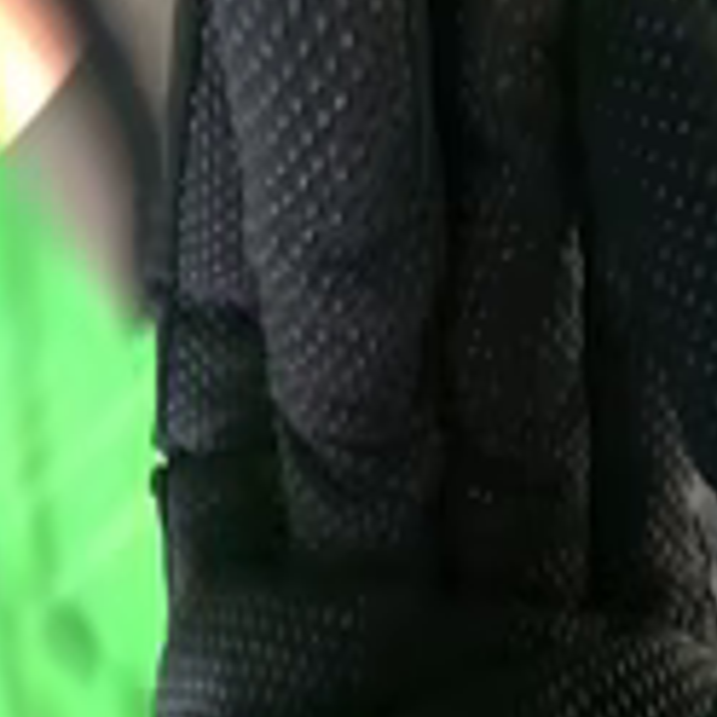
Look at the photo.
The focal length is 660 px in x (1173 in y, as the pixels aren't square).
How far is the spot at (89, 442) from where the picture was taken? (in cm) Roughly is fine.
Around 132 cm.
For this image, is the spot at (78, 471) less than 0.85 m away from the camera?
no
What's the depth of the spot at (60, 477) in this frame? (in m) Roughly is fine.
It's 1.34 m away.
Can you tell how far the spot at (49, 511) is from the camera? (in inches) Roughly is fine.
54 in, roughly.
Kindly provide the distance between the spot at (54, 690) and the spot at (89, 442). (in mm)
About 349 mm, straight-line.
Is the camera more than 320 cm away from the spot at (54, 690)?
no
